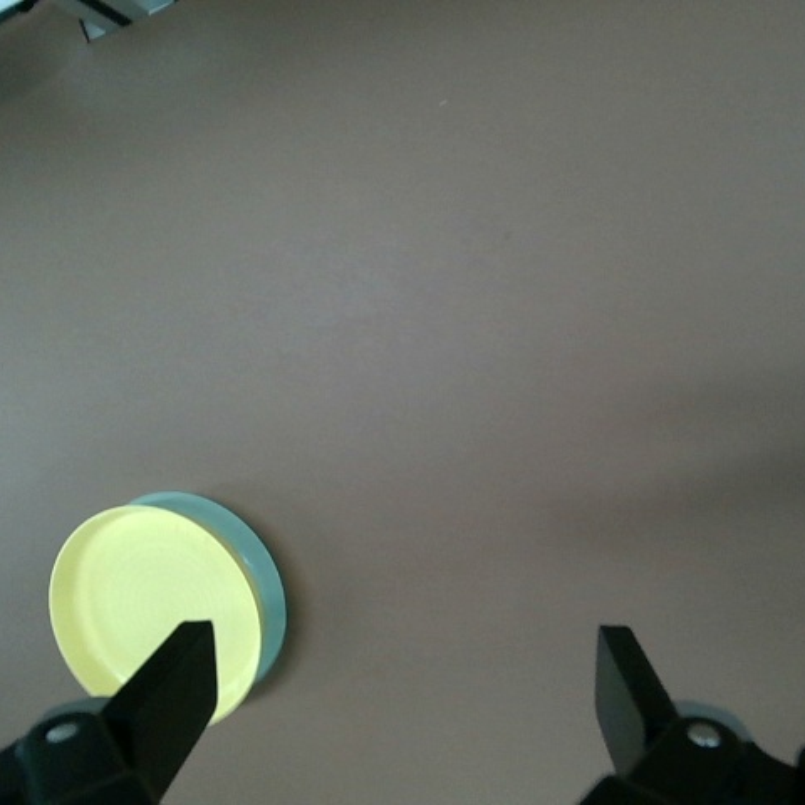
gripper approach offset of the yellow plate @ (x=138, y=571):
35 cm
the yellow plate lateral side relative to the gripper:
left
